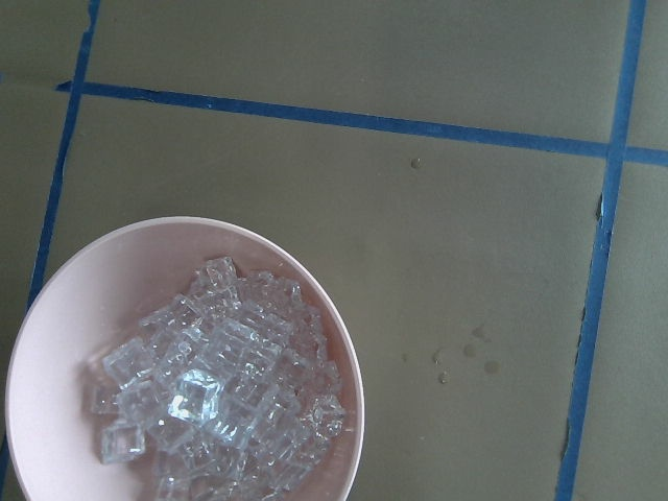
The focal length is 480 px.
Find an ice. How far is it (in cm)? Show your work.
Position in the image: (123, 446)
Opposite edges: (101, 441), (144, 441)
Apparent size = 144 − 101 = 43 px
Real size ≈ 2.8 cm
Depth = focal length × real size / apparent size = 480 × 2.8 / 43 = 31.3 cm
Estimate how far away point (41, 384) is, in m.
0.288
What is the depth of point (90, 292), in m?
0.295
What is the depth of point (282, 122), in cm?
35.8
